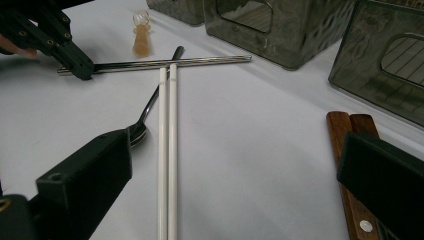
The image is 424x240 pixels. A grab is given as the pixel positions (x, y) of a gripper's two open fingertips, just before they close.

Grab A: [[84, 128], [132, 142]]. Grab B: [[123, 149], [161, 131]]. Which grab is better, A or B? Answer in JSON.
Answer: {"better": "B", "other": "finger_hits_object"}

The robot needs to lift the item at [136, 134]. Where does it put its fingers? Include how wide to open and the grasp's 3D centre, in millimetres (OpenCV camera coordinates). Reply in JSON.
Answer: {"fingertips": [[113, 147], [167, 123]], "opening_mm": 49, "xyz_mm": [-60, 13, 187]}

